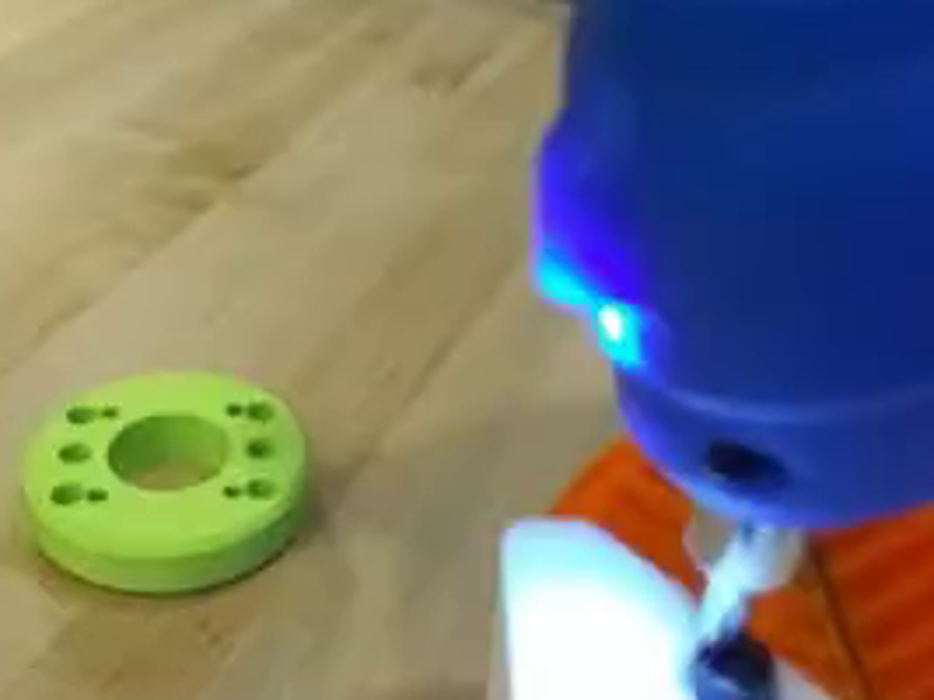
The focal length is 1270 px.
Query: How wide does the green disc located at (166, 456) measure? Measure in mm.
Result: 83 mm
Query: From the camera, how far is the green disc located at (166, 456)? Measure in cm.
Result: 41.6 cm
